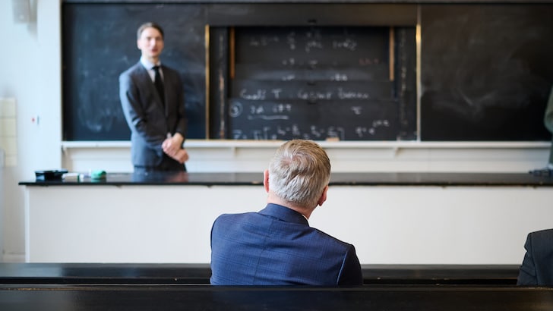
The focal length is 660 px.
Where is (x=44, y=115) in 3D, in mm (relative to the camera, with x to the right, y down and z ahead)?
(-1846, -317, 5242)

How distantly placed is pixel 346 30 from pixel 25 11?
257 centimetres

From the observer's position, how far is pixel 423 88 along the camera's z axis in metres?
5.33

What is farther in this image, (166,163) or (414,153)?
(414,153)

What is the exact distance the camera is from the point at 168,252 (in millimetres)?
3495

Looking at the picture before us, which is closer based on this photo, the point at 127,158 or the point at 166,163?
the point at 166,163

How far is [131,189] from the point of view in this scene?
348 centimetres

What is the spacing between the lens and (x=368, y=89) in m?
5.40

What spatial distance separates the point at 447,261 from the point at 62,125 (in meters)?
3.26

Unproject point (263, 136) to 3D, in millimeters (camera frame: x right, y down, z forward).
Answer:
(-102, -158, 5367)

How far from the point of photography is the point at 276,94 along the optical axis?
17.6 feet

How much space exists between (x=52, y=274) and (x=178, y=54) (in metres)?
3.59

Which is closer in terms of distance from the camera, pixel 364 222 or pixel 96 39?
pixel 364 222

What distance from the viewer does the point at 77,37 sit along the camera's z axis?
5293 mm

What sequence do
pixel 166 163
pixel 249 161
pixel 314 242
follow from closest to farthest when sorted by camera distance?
pixel 314 242 < pixel 166 163 < pixel 249 161

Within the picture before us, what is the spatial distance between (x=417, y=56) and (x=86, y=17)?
2.68 m

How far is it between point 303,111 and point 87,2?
1.93 metres

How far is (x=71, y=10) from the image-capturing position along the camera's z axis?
17.3 ft

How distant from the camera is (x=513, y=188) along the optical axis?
350 cm

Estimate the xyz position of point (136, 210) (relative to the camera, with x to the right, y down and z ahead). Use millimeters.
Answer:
(-743, 292, 3497)

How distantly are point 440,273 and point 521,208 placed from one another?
1677 mm

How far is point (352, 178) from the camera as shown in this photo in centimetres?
370

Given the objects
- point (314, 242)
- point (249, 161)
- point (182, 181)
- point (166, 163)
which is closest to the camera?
point (314, 242)
